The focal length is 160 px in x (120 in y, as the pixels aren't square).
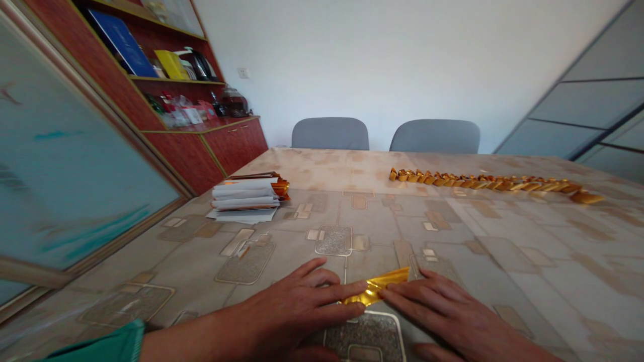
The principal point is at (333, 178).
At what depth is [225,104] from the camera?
145.4 cm

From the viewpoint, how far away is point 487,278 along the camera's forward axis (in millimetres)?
241

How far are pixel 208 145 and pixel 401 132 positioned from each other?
1.229 m

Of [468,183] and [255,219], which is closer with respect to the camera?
[255,219]

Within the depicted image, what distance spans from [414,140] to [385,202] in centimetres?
54.7

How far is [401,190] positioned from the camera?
0.459 metres

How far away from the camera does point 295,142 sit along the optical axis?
82.1 cm

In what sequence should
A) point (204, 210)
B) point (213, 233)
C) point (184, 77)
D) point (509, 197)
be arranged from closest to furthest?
1. point (213, 233)
2. point (204, 210)
3. point (509, 197)
4. point (184, 77)

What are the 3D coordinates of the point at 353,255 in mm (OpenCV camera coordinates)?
(34, 177, 274)

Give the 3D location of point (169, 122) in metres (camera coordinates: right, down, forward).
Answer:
(-1.073, -0.490, 1.029)

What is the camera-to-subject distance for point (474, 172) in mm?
555

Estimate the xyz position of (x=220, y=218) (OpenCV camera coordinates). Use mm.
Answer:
(-250, 117, 348)

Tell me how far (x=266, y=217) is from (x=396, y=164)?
0.525m

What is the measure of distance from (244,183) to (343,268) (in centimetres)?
29.1

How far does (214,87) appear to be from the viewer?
1.418 m

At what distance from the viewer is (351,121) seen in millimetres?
814

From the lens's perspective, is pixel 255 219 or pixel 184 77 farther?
pixel 184 77

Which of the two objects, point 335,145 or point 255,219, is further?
point 335,145

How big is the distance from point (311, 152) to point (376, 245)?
23.38 inches

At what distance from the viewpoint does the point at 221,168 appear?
119.3 centimetres

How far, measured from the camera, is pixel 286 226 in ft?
1.092

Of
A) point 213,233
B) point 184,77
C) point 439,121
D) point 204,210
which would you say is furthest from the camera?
point 184,77

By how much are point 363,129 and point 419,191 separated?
1.832 ft
